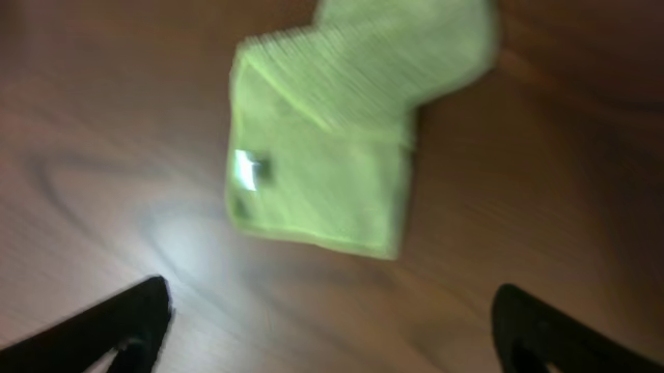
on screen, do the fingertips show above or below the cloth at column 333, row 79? Below.
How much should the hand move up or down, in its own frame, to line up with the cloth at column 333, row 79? 3.8 centimetres up.
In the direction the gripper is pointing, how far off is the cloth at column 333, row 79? 19.7 centimetres.
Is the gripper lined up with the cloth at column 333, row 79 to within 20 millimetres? No.
